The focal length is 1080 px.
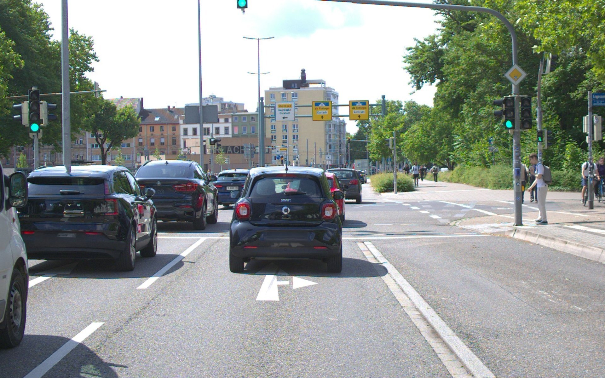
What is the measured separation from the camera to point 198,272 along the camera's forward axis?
15.1 m

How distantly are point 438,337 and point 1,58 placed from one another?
48288 millimetres

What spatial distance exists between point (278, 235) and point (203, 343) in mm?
5871

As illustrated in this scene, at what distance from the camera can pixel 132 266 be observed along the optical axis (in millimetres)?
15144

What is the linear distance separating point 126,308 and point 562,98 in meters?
50.8

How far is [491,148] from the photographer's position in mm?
71917

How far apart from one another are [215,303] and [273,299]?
754 mm

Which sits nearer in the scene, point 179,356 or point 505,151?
point 179,356

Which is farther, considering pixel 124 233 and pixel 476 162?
pixel 476 162

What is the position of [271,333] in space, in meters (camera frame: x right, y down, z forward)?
(-0.26, 1.33, 9.70)

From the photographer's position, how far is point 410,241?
2136 centimetres

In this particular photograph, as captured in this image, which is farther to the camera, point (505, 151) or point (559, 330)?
point (505, 151)

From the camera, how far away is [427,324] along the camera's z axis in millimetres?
10327

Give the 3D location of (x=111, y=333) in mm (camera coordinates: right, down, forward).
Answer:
(-1663, 1295, 9486)

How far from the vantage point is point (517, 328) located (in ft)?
32.1

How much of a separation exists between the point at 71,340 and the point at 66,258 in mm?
5648

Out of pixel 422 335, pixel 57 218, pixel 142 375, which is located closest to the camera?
pixel 142 375

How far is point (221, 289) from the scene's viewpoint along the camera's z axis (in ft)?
42.7

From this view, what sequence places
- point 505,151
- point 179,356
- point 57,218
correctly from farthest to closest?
1. point 505,151
2. point 57,218
3. point 179,356

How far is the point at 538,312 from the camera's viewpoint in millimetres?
10715

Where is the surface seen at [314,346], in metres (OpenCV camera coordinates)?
(0.11, 1.33, 8.98)

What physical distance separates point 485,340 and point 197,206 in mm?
16642

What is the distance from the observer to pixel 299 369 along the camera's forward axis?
25.8ft
